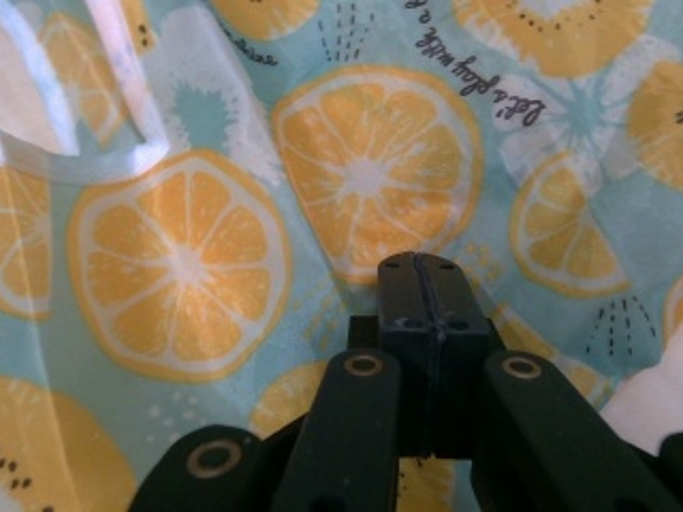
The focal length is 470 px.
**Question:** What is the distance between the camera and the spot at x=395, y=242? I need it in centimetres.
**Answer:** That's 12.7 cm.

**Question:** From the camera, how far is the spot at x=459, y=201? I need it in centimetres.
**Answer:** It's roughly 12.4 cm from the lens.

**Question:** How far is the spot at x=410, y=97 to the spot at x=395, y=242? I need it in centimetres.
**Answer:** Roughly 4.5 cm in a straight line.

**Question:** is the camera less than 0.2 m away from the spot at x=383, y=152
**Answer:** yep

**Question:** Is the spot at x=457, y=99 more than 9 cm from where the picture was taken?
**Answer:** yep

